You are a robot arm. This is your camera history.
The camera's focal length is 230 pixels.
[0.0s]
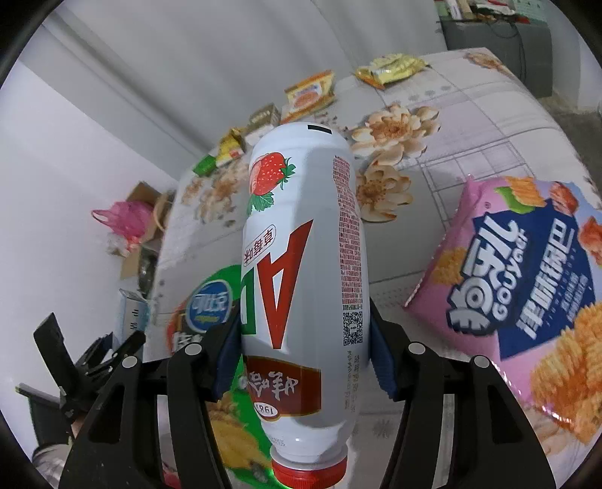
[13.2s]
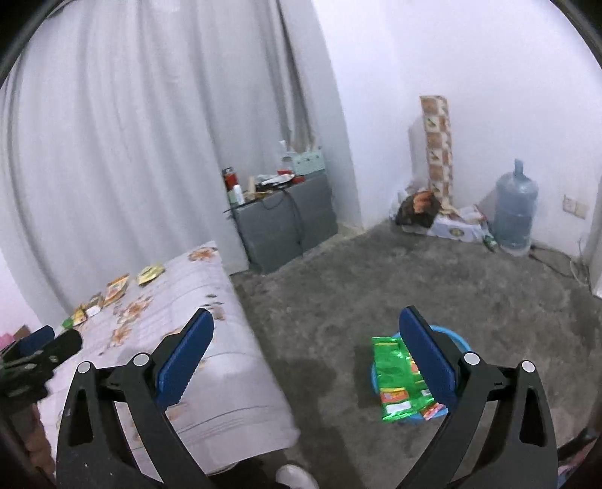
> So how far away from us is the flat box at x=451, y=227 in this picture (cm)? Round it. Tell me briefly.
Looks like 108 centimetres.
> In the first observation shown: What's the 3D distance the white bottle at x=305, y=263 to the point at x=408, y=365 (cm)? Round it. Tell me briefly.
Looks like 5 centimetres.
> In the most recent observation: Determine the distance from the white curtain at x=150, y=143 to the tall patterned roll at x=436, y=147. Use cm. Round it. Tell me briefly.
About 148 centimetres.
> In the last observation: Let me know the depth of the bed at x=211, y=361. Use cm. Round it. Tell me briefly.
The depth is 27 centimetres.
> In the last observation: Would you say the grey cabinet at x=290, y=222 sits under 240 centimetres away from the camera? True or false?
True.
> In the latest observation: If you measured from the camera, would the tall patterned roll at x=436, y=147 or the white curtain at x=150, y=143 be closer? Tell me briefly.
The white curtain is closer to the camera.
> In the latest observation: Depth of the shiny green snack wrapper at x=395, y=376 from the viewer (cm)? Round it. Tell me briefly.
It's 43 centimetres away.
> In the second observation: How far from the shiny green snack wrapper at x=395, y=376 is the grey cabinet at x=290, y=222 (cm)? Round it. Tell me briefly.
Close to 95 centimetres.
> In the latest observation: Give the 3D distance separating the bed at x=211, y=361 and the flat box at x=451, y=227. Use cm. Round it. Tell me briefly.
~125 centimetres
